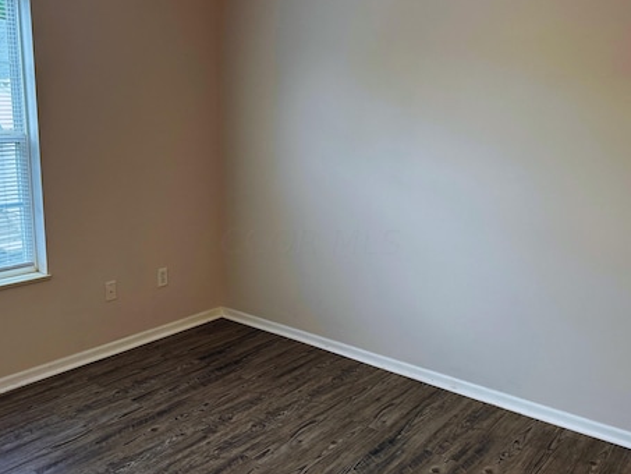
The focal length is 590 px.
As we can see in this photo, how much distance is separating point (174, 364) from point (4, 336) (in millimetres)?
901

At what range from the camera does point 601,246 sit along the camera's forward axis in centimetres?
266

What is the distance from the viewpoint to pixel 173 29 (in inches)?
139

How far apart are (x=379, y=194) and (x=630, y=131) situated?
128 cm

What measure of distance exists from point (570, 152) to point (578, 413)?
1245 millimetres

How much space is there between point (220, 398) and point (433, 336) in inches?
47.1

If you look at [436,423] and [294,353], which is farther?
[294,353]

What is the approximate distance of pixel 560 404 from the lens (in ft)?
9.45

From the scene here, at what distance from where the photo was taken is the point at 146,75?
11.2 feet

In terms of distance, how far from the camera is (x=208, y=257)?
4.04m

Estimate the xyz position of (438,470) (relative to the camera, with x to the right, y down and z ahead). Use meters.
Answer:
(0.52, 0.98, 2.47)

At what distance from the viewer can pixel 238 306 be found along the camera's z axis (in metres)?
4.12

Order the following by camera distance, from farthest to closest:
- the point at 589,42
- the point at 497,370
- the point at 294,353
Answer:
1. the point at 294,353
2. the point at 497,370
3. the point at 589,42

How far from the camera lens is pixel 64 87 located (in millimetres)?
3055

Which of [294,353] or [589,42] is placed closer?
[589,42]

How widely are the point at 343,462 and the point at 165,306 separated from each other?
5.85 feet

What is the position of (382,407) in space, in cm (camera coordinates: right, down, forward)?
(34, 87, 299)

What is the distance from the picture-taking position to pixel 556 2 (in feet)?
8.57

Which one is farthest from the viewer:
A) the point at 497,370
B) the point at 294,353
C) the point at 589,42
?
the point at 294,353

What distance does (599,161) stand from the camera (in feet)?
8.55

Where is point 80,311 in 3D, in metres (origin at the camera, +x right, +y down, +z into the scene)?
(-1.34, 0.43, 3.34)

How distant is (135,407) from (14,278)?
94 cm
